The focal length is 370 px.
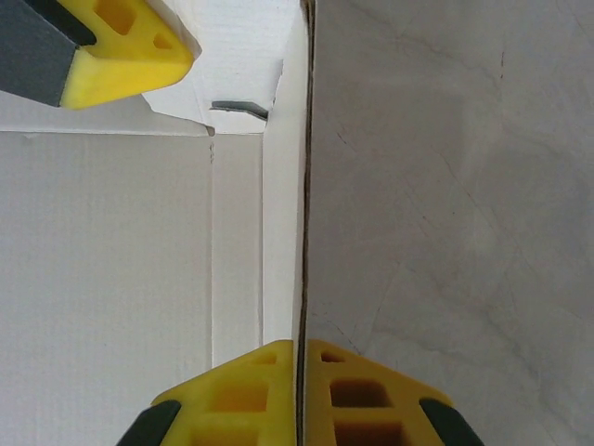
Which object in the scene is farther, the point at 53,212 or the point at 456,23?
the point at 456,23

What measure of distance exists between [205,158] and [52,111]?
0.084m

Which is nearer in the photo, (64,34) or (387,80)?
(64,34)

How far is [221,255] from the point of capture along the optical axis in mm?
216

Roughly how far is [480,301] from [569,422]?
0.094 metres

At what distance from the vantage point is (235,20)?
0.357 ft

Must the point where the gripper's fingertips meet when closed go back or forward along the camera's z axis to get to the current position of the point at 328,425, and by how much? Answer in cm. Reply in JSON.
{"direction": "back", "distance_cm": 3.6}

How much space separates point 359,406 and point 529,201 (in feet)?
0.681

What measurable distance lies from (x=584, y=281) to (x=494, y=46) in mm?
157

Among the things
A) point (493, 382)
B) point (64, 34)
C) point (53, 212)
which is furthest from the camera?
point (493, 382)

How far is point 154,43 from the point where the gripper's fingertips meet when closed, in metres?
0.099

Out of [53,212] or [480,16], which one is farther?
[480,16]

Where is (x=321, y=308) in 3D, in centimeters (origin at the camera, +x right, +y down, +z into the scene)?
(1.6, 4.8, 20.9)

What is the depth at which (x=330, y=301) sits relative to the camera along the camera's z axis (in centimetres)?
21.0

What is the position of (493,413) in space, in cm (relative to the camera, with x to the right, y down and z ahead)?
(12.1, 11.4, 21.8)

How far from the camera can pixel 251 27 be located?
0.363 ft

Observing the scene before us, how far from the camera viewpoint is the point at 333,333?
0.210 metres

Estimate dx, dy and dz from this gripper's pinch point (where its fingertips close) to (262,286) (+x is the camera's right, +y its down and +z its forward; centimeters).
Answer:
(-2.0, 0.2, 12.7)

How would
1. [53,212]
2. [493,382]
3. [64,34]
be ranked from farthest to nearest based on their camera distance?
[493,382]
[53,212]
[64,34]

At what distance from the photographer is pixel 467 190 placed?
0.723 ft

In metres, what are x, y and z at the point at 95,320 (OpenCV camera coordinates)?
(-0.110, 0.053, 0.202)

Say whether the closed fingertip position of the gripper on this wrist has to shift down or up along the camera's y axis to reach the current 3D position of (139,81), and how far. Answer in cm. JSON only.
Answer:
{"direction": "up", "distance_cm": 7.8}

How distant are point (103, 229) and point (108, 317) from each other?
1.95 inches

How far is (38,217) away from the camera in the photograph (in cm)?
19.6

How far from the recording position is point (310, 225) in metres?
0.211

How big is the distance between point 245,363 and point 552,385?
9.18 inches

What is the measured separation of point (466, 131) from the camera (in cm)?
22.1
